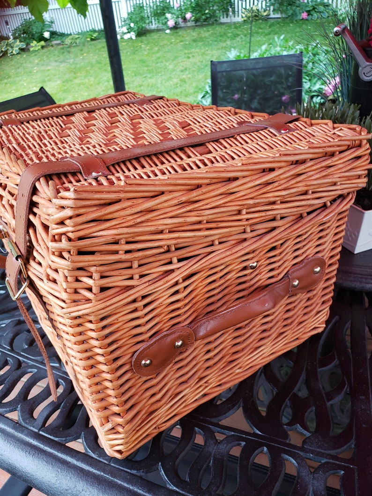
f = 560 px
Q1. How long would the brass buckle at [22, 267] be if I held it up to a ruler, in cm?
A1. 5.9 cm.

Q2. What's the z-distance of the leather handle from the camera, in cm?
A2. 48.3 cm.

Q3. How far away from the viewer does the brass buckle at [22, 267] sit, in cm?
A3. 45.9 cm.

